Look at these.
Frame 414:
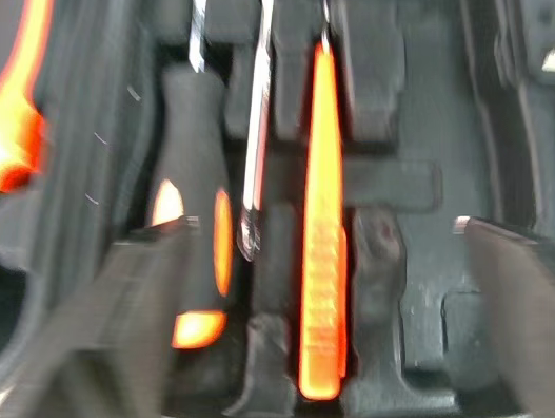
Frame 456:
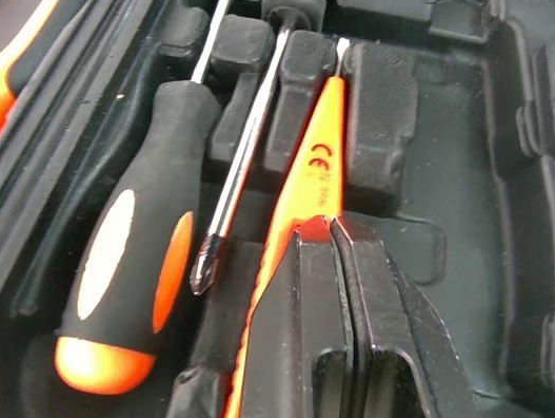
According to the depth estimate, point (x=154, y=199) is 4.1 inches from the camera.
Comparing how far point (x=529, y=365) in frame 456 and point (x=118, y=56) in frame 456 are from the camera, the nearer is point (x=529, y=365) in frame 456.
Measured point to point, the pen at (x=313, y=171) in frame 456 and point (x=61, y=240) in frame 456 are 2.6 inches apart.
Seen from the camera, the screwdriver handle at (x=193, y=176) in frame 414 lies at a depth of 4.9 inches.
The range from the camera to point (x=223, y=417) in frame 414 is 4.3 inches.
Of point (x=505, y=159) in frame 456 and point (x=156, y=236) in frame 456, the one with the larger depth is point (x=505, y=159) in frame 456.
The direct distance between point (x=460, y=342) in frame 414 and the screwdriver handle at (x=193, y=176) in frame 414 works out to 3.8 inches.
